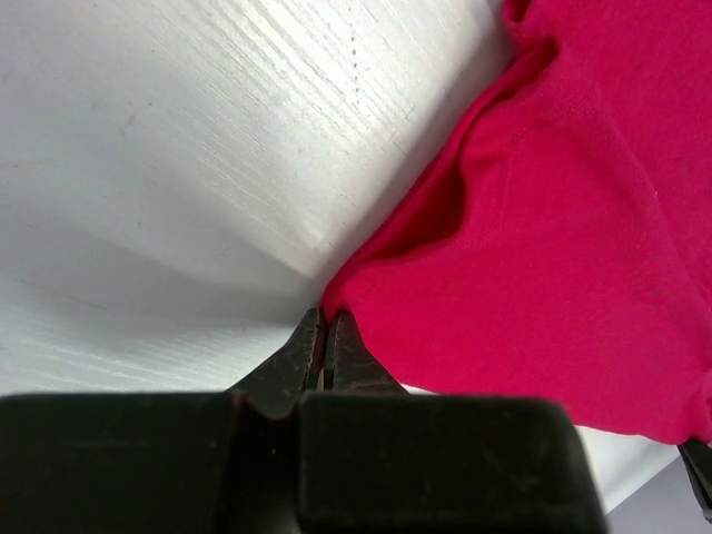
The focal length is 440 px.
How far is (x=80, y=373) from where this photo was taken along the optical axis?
0.125 metres

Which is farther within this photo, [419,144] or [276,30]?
[419,144]

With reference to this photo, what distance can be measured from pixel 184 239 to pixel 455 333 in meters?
0.119

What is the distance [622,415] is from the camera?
35.8 centimetres

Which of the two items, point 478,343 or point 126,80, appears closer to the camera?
point 126,80

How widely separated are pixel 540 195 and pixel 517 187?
1.2 cm

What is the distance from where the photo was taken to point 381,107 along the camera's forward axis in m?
0.116

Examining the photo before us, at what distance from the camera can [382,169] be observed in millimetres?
127

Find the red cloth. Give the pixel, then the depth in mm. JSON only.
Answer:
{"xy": [556, 256], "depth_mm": 180}

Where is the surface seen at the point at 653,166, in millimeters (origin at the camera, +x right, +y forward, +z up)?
(126, 177, 43)

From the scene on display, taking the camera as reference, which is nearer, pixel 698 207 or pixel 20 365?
pixel 20 365

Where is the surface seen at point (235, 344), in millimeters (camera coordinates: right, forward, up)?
(-37, 143, -24)

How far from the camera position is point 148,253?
0.112m

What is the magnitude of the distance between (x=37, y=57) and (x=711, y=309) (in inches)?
14.64

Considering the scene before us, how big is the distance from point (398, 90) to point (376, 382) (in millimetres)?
76

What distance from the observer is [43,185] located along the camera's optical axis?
0.093m

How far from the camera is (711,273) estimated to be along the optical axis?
10.30 inches

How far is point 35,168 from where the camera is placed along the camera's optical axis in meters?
0.090
